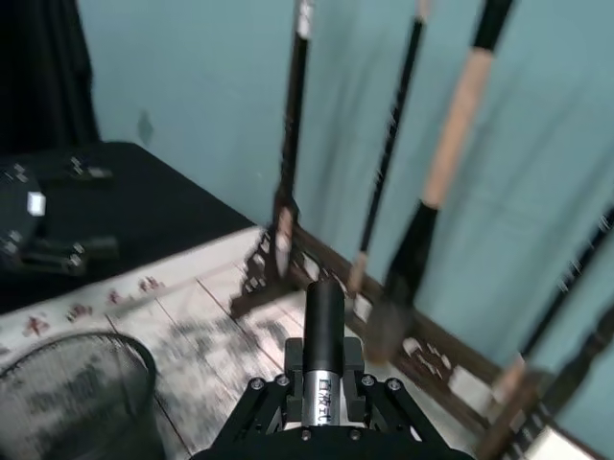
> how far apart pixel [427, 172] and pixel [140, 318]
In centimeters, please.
29.8 centimeters
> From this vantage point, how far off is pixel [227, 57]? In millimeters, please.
475 millimeters
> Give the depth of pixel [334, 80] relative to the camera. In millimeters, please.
385 millimeters
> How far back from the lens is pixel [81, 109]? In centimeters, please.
81.9 centimeters
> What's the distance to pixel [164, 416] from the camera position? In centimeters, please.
27.6 centimeters
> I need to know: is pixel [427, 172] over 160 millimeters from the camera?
yes
